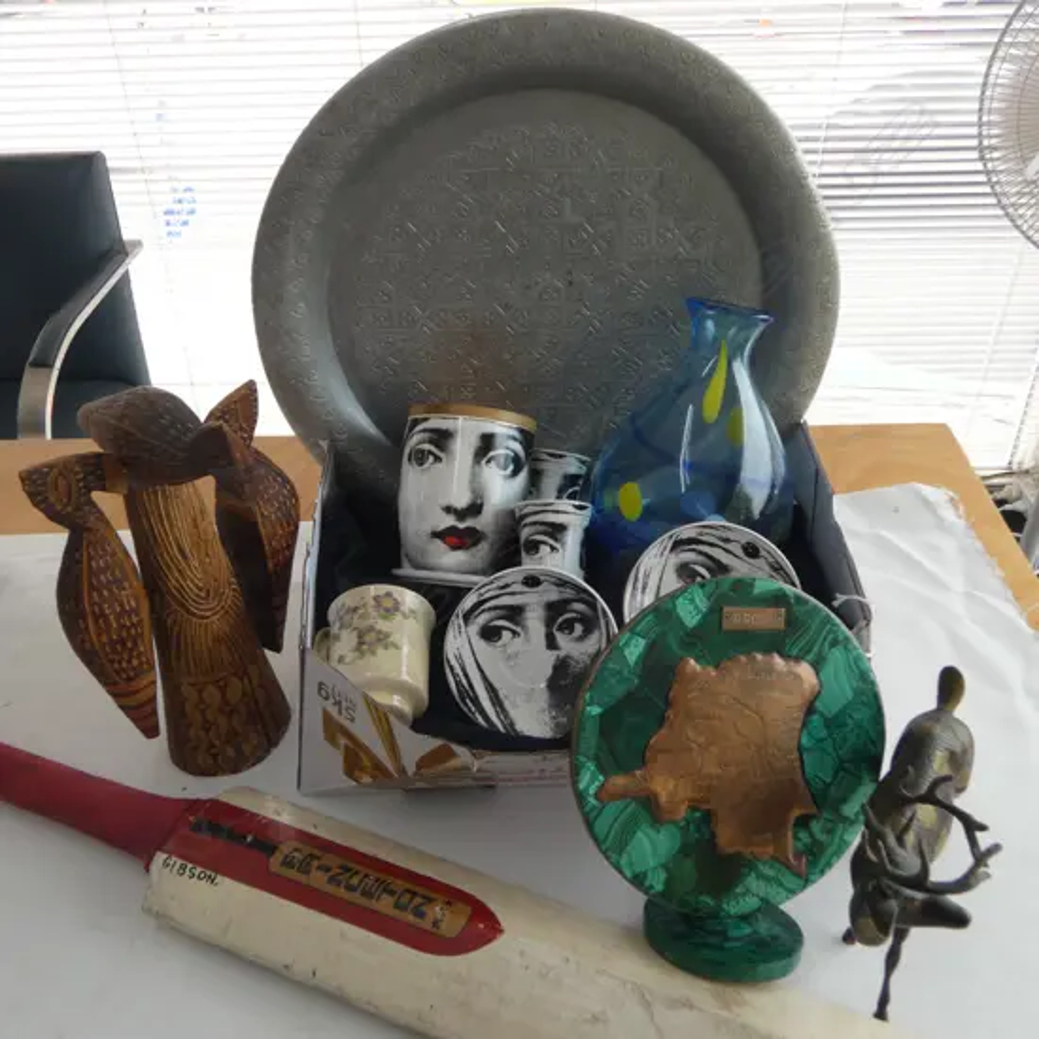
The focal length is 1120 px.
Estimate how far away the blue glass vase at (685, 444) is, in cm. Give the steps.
Endpoints: (690, 299), (688, 522)
Actual size ≈ 15.9 cm
Size in the image = √((690 − 688)² + (522 − 299)²) = 223 px
Depth = focal length × actual size / size in the image = 1120 × 15.9 / 223 = 79.9 cm
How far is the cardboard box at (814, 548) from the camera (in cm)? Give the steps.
Endpoints: (300, 631), (871, 606)
Actual size ≈ 41.1 cm
Size in the image = √((871 − 300)² + (631 − 606)²) = 572 px
Depth = focal length × actual size / size in the image = 1120 × 41.1 / 572 = 80.5 cm
